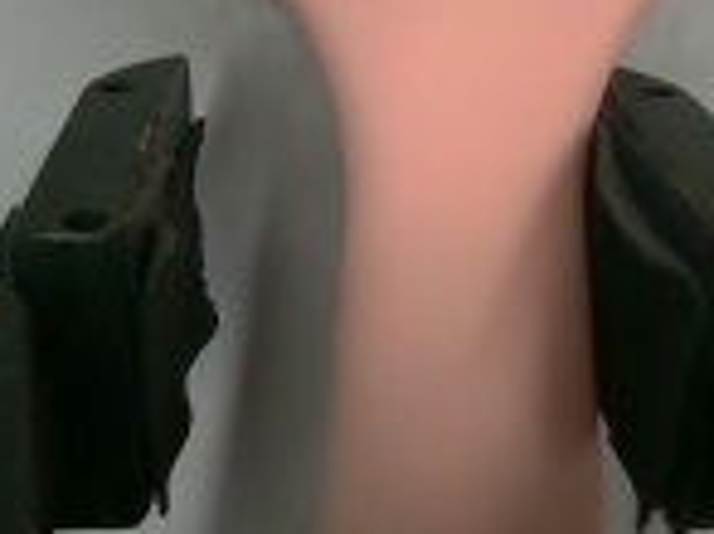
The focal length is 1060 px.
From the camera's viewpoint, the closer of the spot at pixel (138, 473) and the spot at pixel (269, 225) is the spot at pixel (138, 473).
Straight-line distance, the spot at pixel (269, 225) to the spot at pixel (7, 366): 1.9 in.
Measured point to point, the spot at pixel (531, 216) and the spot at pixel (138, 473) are 1.4 in apart.
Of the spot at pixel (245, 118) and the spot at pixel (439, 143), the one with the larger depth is the spot at pixel (245, 118).
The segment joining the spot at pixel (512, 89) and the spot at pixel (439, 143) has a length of 0.3 in.
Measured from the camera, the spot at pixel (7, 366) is 2.5 in away.
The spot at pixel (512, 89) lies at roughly 3.1 in from the camera.
